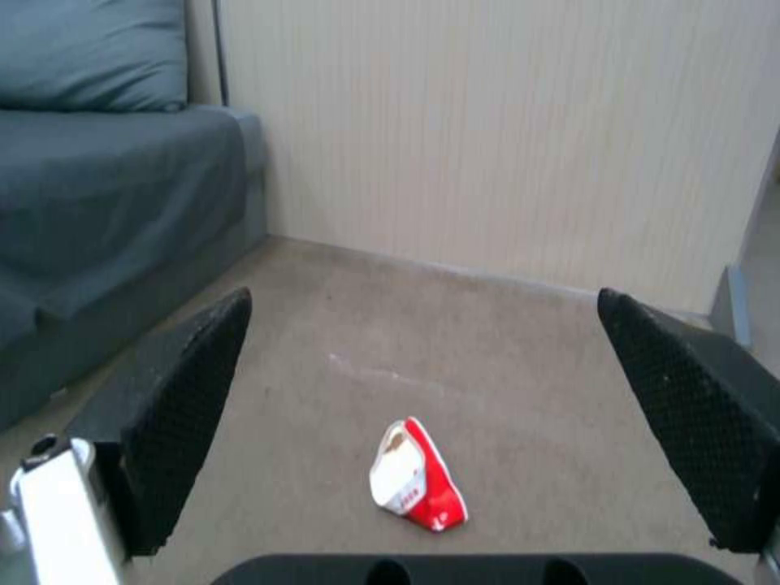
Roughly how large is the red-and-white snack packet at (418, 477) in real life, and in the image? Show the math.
Actual size ≈ 10.8 cm
Edges: (374, 500), (445, 464)
Size in the image = √((445 - 374)² + (500 - 464)²) = 80 px
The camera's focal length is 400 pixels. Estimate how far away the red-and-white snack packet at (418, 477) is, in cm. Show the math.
Distance = focal length × actual size / size in the image = 400 × 10.8 / 80 = 54.0 cm
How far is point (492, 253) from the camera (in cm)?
109.2
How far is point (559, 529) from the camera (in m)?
0.535
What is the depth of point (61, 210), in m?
0.616
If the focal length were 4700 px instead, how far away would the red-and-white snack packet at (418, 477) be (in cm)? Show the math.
Distance = focal length × actual size / size in the image = 4700 × 10.8 / 80 = 634.5 cm
